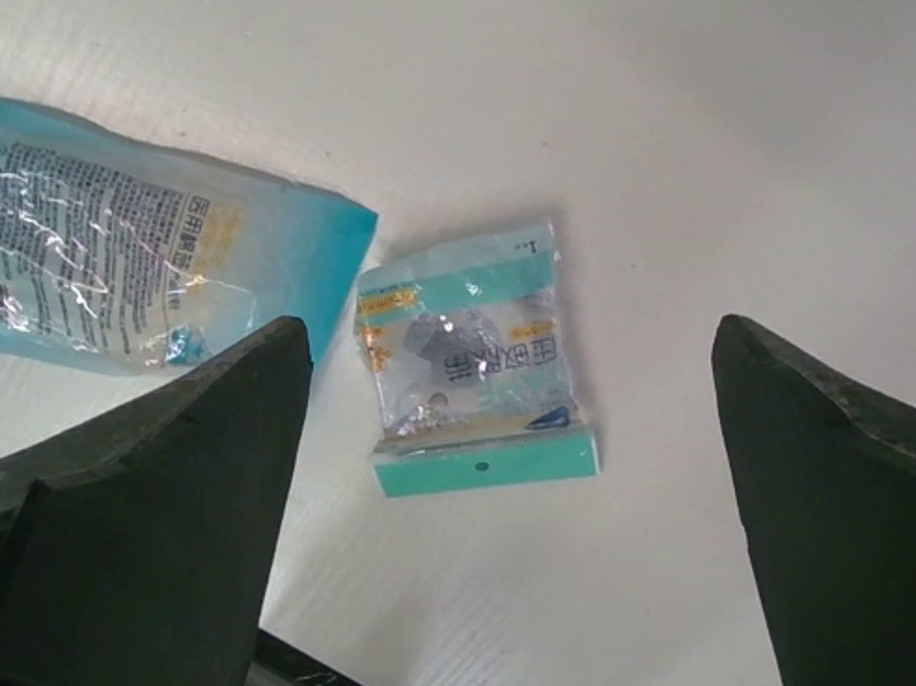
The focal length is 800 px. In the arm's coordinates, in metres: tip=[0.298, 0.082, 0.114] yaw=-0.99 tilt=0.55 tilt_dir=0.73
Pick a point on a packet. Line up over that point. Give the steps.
Packet: at (55, 243)
Spot straight below the gripper: (543, 176)
Error right in the image ~ -0.153 m
Error up in the image ~ -0.020 m
Image right, in the arm's axes = (cos(yaw), sin(yaw)) = (cos(-0.99), sin(-0.99)) = (0.549, -0.836)
Image up, in the arm's axes = (-sin(yaw), cos(yaw)) = (0.836, 0.549)
Move = error right * image right + error up * image up = -0.153 * (0.549, -0.836) + (-0.020) * (0.836, 0.549) = (-0.101, 0.117) m
Target = tip + move = (0.298, 0.082) + (-0.101, 0.117) = (0.197, 0.199) m
Length of the move = sqrt((-0.101)**2 + 0.117**2) = 0.155 m
Already lined up (within 0.02 m)? 0.155 >= 0.02, so no
